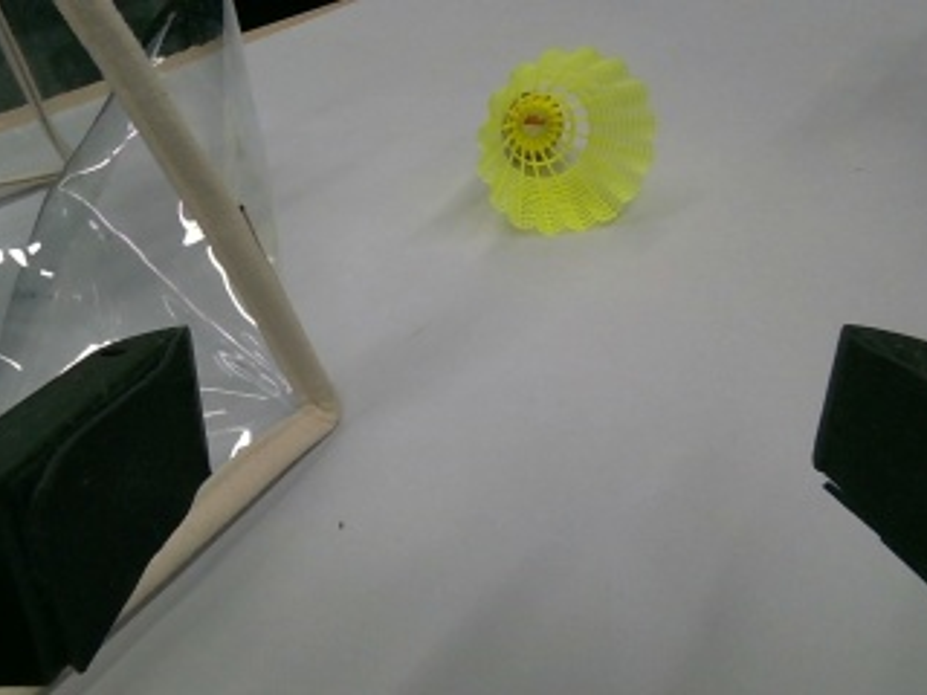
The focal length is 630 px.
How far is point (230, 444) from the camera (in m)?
0.169
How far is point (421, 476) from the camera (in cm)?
15.9
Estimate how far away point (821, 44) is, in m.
0.375
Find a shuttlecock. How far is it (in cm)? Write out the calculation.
Pixel: (566, 134)
Endpoints: (567, 53), (567, 230)
Size in the image = 230 - 53 = 177 px
Physical size ≈ 6.2 cm
Distance = focal length × physical size / size in the image = 630 × 6.2 / 177 = 22.1 cm
